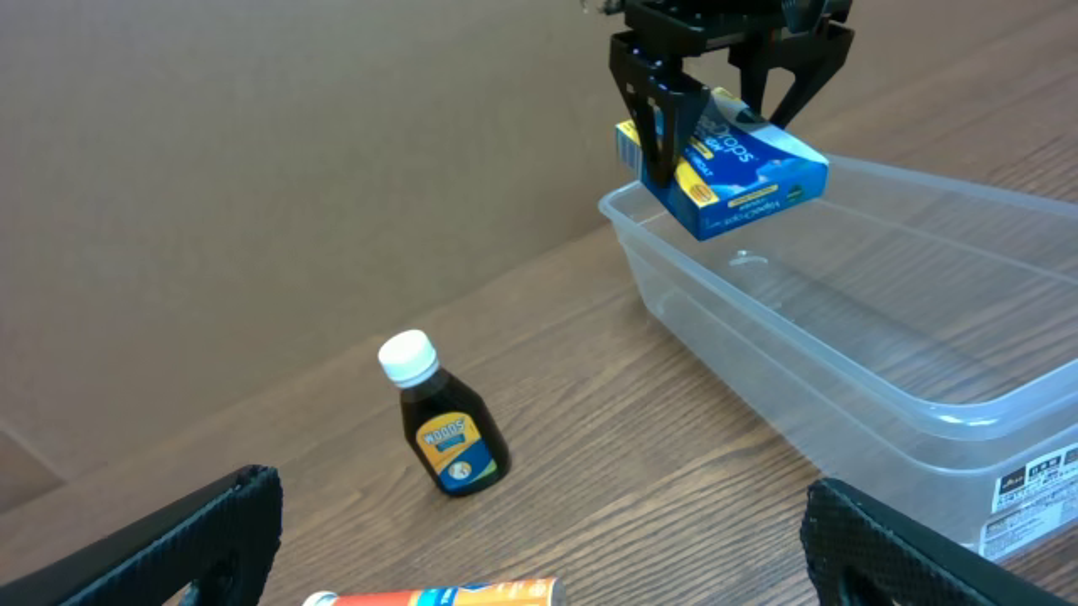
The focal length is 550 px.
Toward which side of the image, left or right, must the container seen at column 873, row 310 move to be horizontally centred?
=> left
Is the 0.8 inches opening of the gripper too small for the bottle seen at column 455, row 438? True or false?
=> true
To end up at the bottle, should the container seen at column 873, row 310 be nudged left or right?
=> left
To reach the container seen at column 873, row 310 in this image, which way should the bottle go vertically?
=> up
